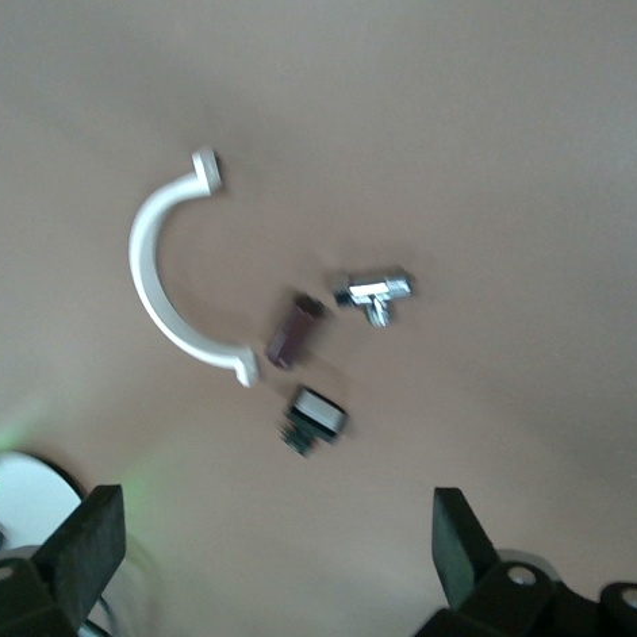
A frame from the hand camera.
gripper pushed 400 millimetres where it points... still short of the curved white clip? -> Nope.
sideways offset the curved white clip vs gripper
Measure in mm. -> 54 millimetres to the left.
